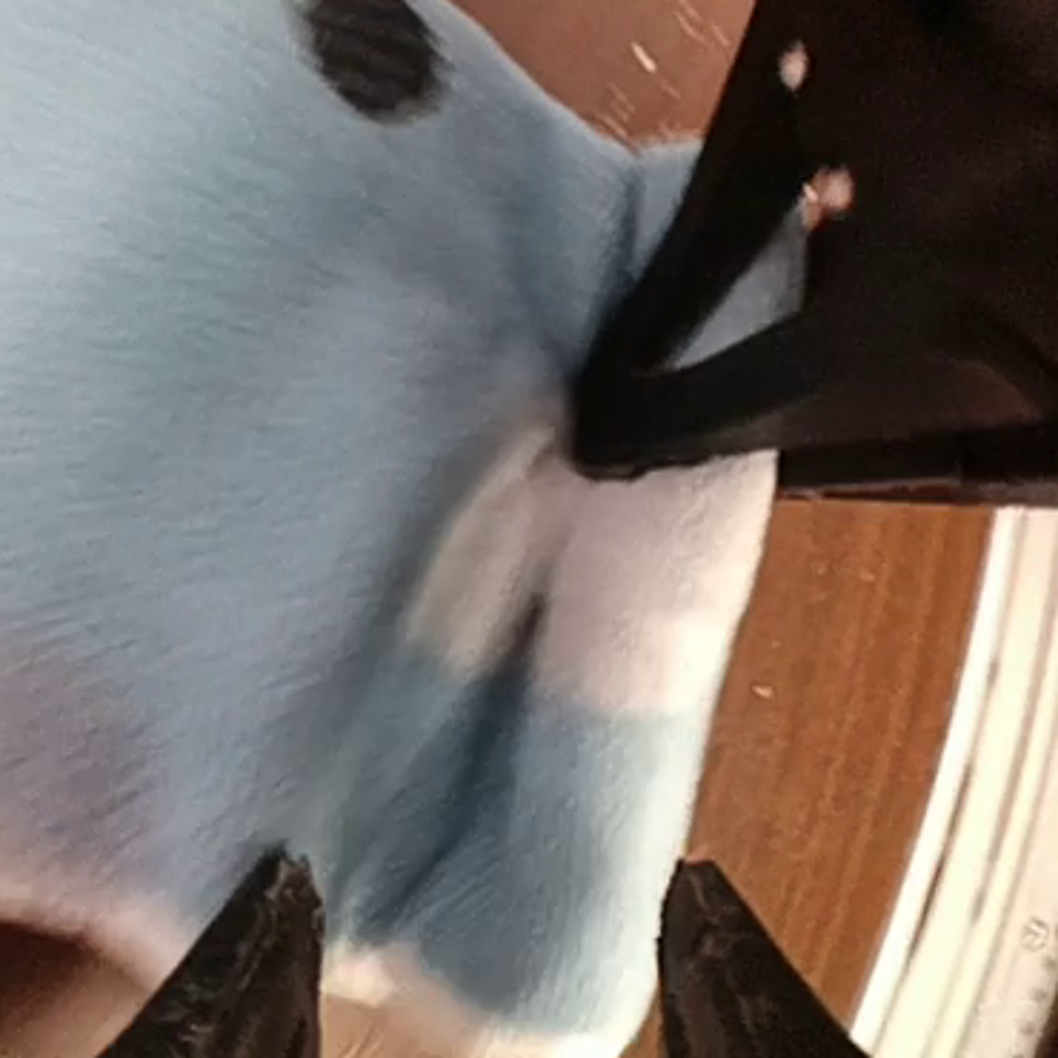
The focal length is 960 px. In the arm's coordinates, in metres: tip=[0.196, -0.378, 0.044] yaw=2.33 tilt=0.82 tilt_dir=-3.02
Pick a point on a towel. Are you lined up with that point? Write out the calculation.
Towel: at (72, 287)
Spot straight below the gripper: (367, 850)
Gap right in the picture ≈ -0.041 m
Gap up in the picture ≈ 0.068 m
Picture right, in the arm's axes = (cos(yaw), sin(yaw)) = (cos(2.33), sin(2.33)) = (-0.688, 0.725)
Picture up, in the arm's axes = (-sin(yaw), cos(yaw)) = (-0.725, -0.688)
Move = gap right · picture right + gap up · picture up = -0.041 · (-0.688, 0.725) + 0.068 · (-0.725, -0.688) = (-0.021, -0.077) m
Target = tip + move = (0.196, -0.378) + (-0.021, -0.077) = (0.175, -0.455) m
Distance to move = √((-0.021)² + (-0.077)²) = 0.080 m
Lined up (within 0.02 m)? 0.080 ≥ 0.02, so no
